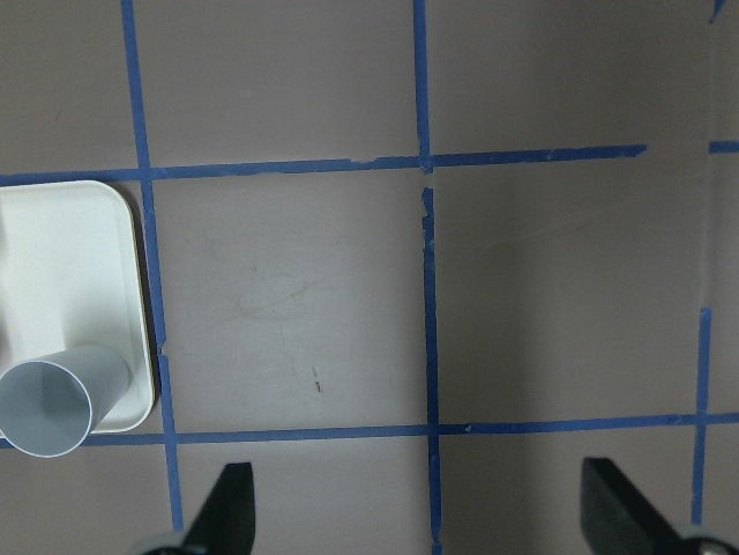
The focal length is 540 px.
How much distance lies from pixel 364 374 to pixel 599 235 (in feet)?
0.78

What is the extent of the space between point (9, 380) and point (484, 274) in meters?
0.39

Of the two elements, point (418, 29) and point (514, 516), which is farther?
point (514, 516)

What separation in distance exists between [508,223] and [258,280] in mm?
223

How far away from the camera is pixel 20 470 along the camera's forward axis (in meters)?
0.50

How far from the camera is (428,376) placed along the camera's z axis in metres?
0.48

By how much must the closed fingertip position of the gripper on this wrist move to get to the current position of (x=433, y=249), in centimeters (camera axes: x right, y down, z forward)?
(4.0, -8.4, 30.4)

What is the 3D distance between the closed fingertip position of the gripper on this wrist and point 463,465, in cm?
35.7

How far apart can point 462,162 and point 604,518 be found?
359mm

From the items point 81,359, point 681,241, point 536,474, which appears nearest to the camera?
point 81,359

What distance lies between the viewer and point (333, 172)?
456 mm

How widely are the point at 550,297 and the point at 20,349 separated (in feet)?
1.56

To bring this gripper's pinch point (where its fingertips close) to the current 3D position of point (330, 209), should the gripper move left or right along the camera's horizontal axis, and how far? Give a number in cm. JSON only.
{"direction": "left", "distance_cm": 4.8}

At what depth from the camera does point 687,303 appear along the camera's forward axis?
46.7cm

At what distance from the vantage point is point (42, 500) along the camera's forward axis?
1.653 ft

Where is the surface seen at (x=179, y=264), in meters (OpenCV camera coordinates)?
(-0.169, -0.014, 0.470)

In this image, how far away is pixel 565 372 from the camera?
1.567ft

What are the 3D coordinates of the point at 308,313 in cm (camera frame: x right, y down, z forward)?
(-5.7, 3.0, 47.4)

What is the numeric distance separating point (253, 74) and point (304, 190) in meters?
0.10

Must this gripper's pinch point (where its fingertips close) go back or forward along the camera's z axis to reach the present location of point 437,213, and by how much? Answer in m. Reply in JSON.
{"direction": "forward", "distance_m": 0.299}

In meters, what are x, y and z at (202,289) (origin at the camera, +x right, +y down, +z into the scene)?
(-0.150, 0.009, 0.473)

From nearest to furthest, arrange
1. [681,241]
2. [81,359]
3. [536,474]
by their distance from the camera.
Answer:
[81,359] < [681,241] < [536,474]

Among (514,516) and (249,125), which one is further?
(514,516)

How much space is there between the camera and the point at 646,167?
17.75 inches

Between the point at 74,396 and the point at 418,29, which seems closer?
the point at 418,29

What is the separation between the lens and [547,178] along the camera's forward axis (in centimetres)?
45.4

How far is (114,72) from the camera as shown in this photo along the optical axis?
44.7 centimetres
